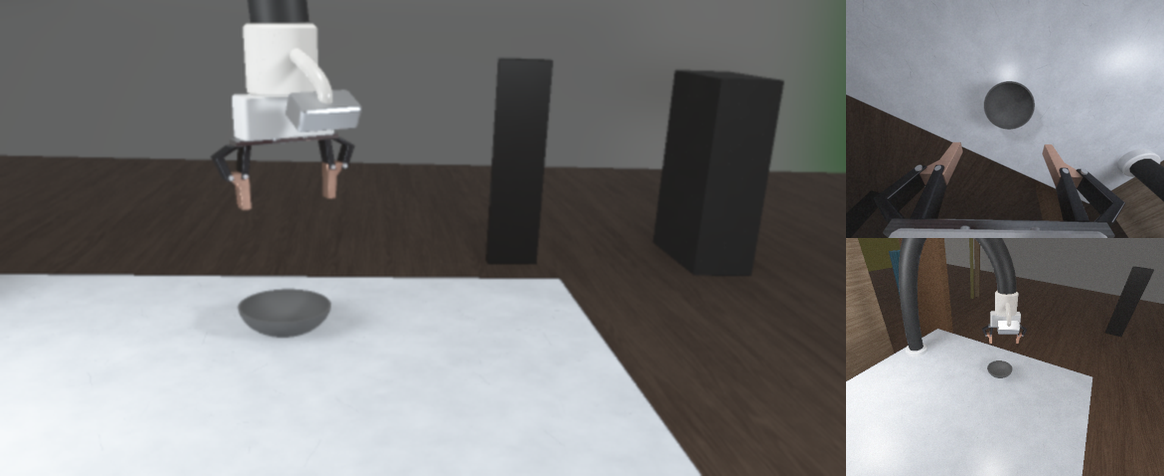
Of the spot at pixel (1152, 140) and the bowl near (1008, 105), nearest the camera position is the bowl near (1008, 105).
From the camera's viewpoint, the farther of the spot at pixel (1048, 56) and the spot at pixel (1125, 132) is the spot at pixel (1125, 132).
As far as I can tell, the spot at pixel (953, 79) is 231 mm from the camera.
The depth of the spot at pixel (1044, 55) is 208 mm.
In this photo, of the spot at pixel (1020, 213) and the spot at pixel (904, 127), the one closer to the camera is the spot at pixel (904, 127).
The bowl near (1008, 105) and the spot at pixel (1044, 55) sit about 117 mm from each other.
